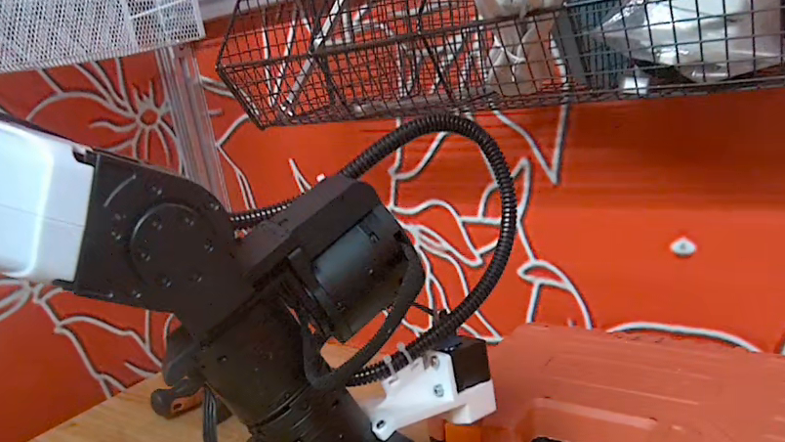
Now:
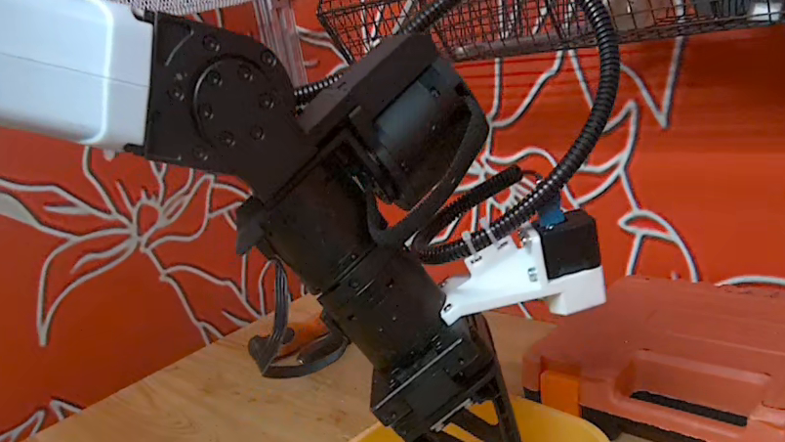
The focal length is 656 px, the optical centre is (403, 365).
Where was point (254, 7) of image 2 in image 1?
[155, 56]
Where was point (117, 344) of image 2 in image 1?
[6, 401]
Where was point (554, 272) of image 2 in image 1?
moved
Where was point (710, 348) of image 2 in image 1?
[602, 394]
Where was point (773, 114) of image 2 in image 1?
[651, 174]
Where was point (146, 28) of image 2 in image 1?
moved
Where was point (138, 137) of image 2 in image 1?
moved
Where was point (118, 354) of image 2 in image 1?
[7, 412]
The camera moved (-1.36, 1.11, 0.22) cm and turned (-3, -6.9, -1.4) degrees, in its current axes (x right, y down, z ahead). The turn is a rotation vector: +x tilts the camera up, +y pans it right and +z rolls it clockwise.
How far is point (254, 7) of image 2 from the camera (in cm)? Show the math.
Match in image 1: (155, 56)
Lens distortion: small, but non-square pixels can throw off triangulation
Depth by eye ≈ 85.0 cm
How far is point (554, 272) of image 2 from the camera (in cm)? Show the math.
Match in image 1: it moved, so can't triangulate
Depth by eye ≈ 38.1 cm
